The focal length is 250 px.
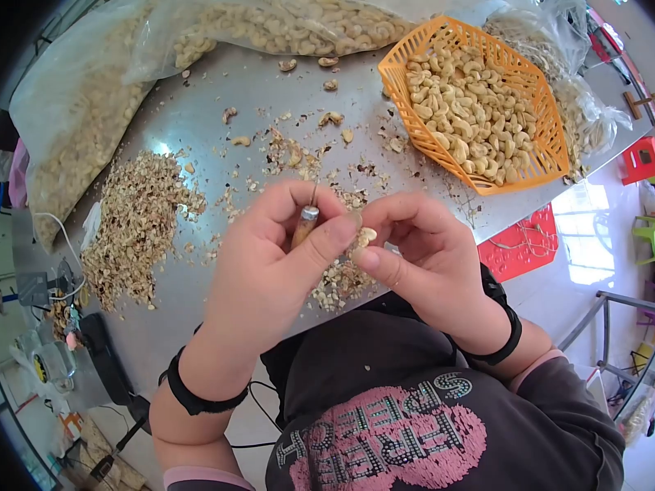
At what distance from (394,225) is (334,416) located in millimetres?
181

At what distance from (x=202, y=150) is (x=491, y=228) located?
0.36 metres

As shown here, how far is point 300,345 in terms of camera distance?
1.125 ft

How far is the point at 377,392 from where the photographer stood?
0.707 feet

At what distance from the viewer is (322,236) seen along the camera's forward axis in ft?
0.44

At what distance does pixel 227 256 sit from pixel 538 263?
0.66 meters

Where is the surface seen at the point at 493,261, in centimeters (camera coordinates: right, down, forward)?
(36.1, 3.0, 46.3)

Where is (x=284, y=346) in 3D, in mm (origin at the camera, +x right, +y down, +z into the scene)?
(-70, 158, 372)

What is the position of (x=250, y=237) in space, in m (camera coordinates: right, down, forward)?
(-0.041, -0.005, 0.132)

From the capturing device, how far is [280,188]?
0.444 feet

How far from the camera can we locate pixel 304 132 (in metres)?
0.26

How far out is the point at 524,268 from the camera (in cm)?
45.9

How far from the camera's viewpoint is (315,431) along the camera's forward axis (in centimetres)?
18.2

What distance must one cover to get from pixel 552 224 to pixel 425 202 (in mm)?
596

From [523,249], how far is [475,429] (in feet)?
1.61

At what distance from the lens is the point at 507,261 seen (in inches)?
17.99

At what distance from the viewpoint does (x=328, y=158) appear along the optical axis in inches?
10.20
